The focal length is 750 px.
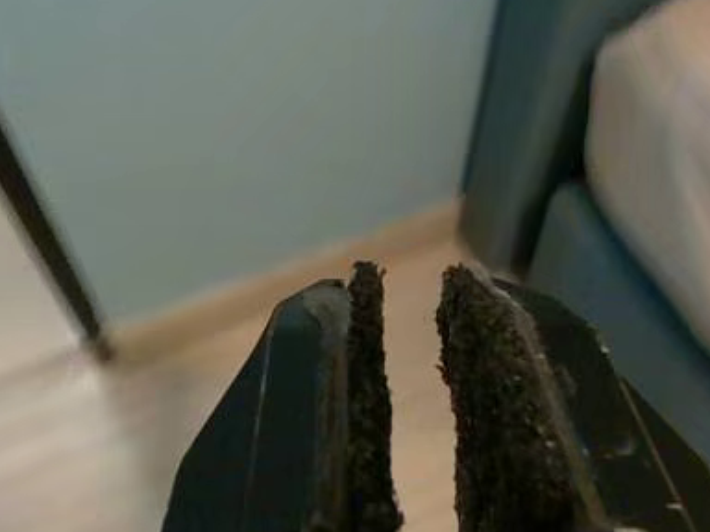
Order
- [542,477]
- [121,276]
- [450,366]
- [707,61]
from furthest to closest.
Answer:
[121,276] → [707,61] → [450,366] → [542,477]

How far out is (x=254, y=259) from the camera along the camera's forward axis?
828 millimetres

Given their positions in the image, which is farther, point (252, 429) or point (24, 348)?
point (24, 348)

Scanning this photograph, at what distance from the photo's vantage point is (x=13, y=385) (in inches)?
32.81

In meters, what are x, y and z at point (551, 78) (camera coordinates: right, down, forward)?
(0.166, -0.159, 0.632)

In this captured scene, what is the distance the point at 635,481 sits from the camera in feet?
0.21

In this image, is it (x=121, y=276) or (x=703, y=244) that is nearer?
(x=703, y=244)

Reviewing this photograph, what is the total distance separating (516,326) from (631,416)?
1.5cm

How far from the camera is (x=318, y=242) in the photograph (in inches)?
33.87

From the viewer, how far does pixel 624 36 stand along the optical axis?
55.9 centimetres

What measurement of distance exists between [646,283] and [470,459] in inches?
23.25

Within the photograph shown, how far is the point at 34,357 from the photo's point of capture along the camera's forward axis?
0.85m

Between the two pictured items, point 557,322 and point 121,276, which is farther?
point 121,276

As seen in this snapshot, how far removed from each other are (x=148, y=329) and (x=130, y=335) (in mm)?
21

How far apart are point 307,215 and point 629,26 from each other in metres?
0.37

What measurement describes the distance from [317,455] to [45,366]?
85.7 cm

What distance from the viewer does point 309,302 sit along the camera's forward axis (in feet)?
0.29

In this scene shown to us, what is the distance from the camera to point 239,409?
7.4 cm

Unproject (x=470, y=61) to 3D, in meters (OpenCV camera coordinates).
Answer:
(0.113, -0.200, 0.729)

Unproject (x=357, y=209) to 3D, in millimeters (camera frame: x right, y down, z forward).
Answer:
(3, -64, 841)

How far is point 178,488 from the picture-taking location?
68 mm

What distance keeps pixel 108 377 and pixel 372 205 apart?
0.35m

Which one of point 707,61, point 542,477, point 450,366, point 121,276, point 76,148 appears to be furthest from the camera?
point 121,276
